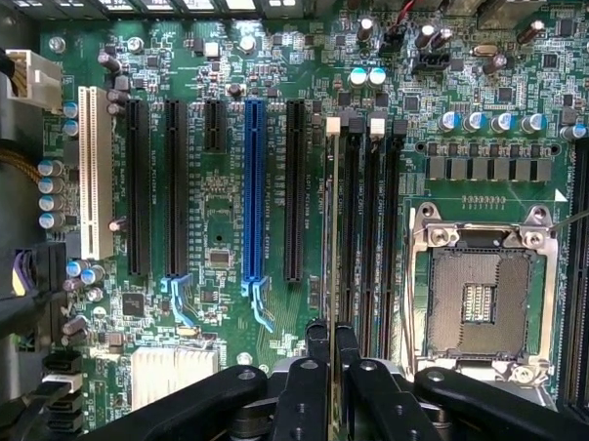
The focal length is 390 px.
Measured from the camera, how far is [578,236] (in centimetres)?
18.7

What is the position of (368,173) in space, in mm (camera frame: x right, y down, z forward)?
(37, -24, 193)

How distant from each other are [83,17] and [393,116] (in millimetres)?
167

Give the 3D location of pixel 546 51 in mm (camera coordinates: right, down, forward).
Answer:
(124, -84, 187)

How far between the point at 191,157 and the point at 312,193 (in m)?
0.065

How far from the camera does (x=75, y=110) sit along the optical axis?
0.633 ft

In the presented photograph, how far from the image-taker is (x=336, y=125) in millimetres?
177

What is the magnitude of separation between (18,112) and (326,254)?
0.571ft

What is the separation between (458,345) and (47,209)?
0.224 meters

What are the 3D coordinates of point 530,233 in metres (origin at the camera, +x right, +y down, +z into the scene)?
(0.117, 0.007, 0.188)

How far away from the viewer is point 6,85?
189mm

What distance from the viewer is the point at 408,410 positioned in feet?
0.276

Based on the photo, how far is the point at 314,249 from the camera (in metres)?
0.200

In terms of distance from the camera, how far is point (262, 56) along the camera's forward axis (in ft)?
0.640

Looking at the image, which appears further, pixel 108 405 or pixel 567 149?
pixel 108 405

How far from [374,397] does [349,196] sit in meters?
0.118

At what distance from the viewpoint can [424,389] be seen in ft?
0.323

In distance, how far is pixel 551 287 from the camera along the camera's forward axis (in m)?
0.194

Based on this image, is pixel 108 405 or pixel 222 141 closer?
pixel 222 141

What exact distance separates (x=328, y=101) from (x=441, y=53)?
0.058 meters
